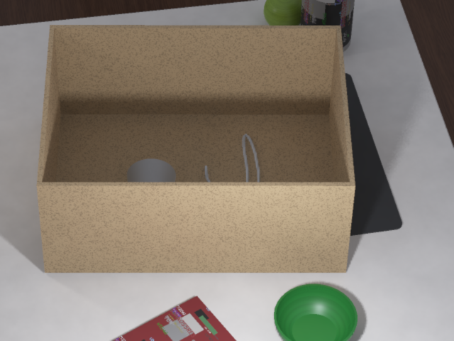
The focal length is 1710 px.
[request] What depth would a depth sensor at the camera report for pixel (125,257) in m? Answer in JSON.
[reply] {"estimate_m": 2.2}
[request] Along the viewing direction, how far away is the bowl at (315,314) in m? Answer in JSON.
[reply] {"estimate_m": 2.2}
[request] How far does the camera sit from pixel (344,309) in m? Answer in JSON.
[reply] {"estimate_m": 2.2}
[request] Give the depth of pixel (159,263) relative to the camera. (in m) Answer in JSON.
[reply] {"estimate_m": 2.3}
